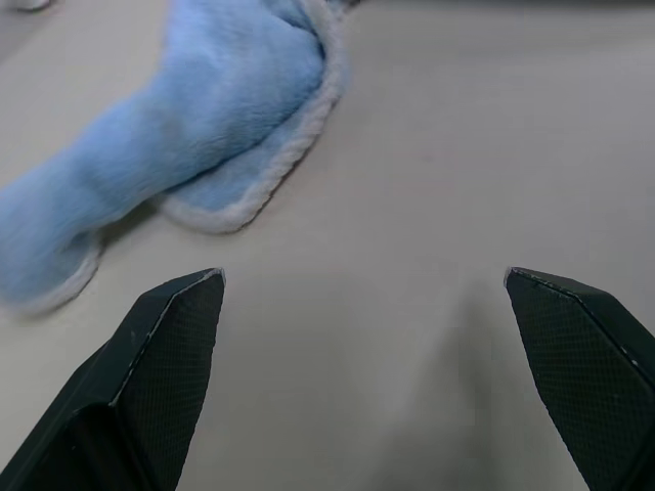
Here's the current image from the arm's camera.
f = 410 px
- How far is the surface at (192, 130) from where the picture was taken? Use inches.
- Estimated at 6.2 inches.
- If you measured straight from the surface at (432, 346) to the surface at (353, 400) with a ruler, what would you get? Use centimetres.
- Close to 2.6 centimetres.
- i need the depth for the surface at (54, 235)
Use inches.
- Roughly 6.1 inches.
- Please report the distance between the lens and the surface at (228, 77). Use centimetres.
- About 16.0 centimetres.
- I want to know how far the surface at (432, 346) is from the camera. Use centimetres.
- 11.0 centimetres or so.
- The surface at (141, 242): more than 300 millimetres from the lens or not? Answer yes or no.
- No.
